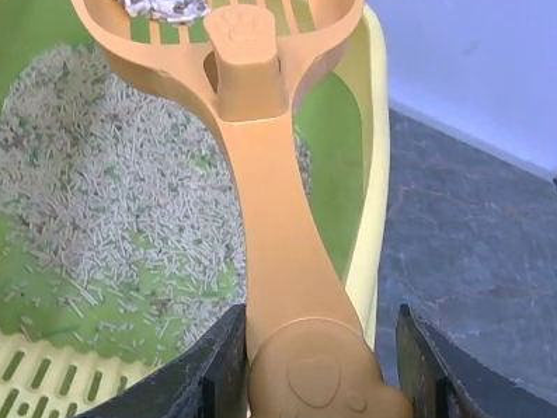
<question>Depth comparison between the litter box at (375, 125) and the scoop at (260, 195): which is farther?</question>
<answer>the litter box</answer>
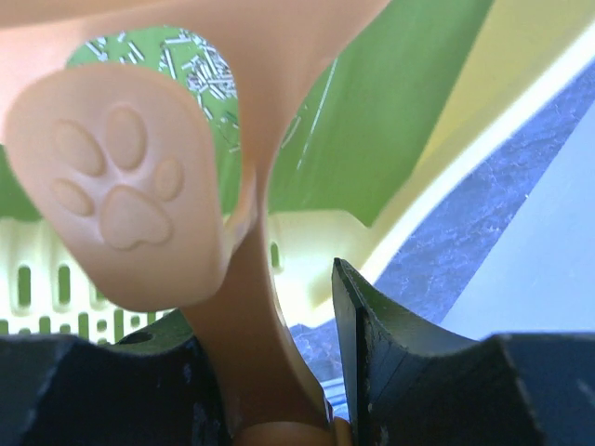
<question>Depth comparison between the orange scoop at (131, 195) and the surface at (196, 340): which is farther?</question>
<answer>the surface at (196, 340)</answer>
